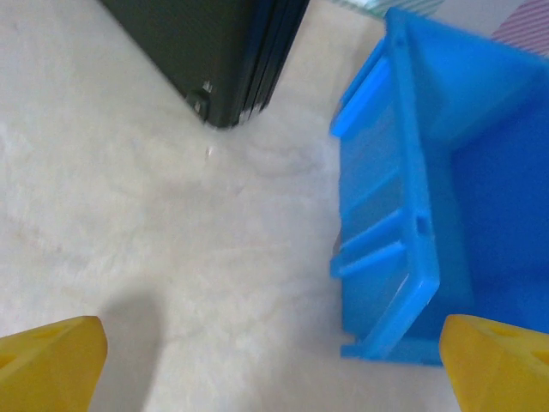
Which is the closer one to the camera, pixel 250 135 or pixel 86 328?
pixel 86 328

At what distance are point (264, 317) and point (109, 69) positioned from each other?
245mm

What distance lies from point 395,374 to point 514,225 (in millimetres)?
155

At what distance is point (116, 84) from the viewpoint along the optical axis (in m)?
0.285

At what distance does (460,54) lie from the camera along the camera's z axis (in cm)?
26.7

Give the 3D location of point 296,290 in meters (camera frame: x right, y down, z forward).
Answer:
(0.021, 0.064, 0.259)

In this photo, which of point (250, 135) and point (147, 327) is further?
point (250, 135)

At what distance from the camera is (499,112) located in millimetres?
305

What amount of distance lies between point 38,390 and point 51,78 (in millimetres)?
279

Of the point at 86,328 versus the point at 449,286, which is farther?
the point at 449,286

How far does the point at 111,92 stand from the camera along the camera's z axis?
0.920 feet

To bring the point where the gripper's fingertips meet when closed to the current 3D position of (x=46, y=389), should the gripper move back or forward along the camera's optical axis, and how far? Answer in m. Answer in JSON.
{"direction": "back", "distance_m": 0.022}

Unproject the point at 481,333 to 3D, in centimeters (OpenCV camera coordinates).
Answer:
(4.9, 2.9, 7.7)

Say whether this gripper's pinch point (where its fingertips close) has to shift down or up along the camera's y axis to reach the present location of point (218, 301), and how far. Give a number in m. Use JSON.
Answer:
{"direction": "down", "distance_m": 0.032}

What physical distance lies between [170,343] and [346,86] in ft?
0.979

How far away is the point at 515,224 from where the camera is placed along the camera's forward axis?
0.890 ft

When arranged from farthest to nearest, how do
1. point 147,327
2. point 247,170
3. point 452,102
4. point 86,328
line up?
point 452,102 > point 247,170 > point 147,327 > point 86,328

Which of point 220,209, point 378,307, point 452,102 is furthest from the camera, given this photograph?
point 452,102

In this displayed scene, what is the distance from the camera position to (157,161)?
26.9 centimetres

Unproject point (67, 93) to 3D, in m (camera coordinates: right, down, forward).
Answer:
(-0.164, -0.091, 0.270)

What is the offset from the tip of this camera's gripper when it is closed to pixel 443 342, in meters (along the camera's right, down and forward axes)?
(0.048, 0.002, 0.000)

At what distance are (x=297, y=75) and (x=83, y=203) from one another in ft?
0.770

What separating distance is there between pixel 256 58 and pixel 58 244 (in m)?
0.181

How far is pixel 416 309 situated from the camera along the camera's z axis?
17.1 centimetres

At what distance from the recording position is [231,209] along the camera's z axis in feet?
0.885

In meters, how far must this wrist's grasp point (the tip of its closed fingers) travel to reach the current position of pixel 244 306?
0.157

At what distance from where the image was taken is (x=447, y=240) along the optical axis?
31.2 cm
